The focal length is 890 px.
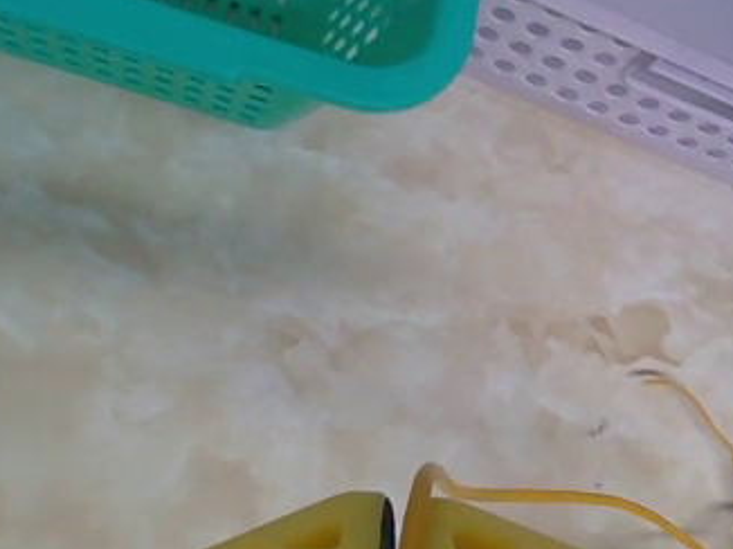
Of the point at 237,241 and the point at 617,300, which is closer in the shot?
the point at 237,241

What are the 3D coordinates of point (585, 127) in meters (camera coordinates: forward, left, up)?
(0.392, -0.099, 0.066)

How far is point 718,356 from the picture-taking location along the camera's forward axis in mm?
378

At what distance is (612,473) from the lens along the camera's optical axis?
0.35m

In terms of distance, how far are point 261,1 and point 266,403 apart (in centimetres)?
16.3

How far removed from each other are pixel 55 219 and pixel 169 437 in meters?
0.09

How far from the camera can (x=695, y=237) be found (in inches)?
15.47

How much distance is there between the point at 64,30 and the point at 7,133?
104 millimetres

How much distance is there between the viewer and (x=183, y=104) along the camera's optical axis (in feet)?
1.08

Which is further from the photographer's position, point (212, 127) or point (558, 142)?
point (558, 142)

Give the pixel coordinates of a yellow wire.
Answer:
(587, 500)

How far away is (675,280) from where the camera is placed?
15.09 inches

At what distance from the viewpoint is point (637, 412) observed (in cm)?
35.8

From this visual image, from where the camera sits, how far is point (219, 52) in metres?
0.23

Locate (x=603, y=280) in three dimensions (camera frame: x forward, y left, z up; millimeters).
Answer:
(372, -100, -2)

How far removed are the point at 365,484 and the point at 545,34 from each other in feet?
0.59

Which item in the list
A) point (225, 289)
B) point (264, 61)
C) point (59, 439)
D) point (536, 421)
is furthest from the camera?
point (536, 421)

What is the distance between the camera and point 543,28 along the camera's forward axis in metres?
0.33
